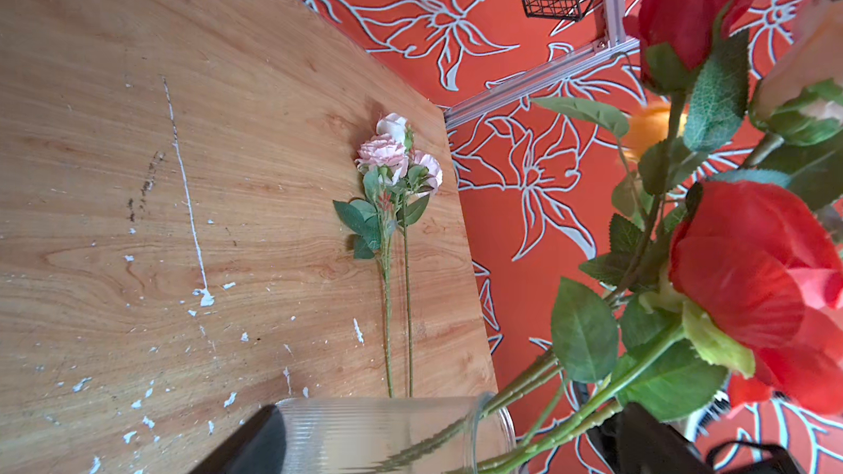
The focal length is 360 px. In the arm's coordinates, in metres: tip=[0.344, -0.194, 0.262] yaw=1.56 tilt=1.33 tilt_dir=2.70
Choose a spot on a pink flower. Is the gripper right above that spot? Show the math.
Pink flower: pixel (382, 152)
Going straight down, the gripper lands at: (50, 461)
Error right in the picture ≈ 0.165 m
Error up in the picture ≈ 0.332 m
Picture right, in the arm's axes = (cos(yaw), sin(yaw)) = (cos(1.56), sin(1.56)) = (0.011, 1.000)
Picture up, in the arm's axes = (-sin(yaw), cos(yaw)) = (-1.000, 0.011)
Move = error right · picture right + error up · picture up = 0.165 · (0.011, 1.000) + 0.332 · (-1.000, 0.011) = (-0.330, 0.169) m
Goal = tip + move = (0.344, -0.194) + (-0.330, 0.169) = (0.014, -0.025) m
Length of the move = √((-0.330)² + 0.169²) = 0.371 m
Lined up (within 0.02 m)? 0.371 ≥ 0.02, so no
